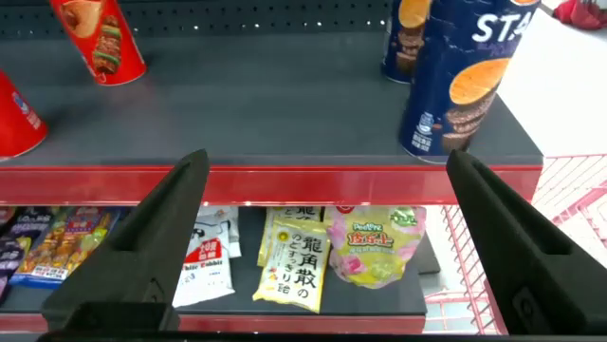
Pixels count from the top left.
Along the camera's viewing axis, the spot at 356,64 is 414mm out.
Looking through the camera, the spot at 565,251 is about 79mm away.
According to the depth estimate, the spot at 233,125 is 319mm from the camera.
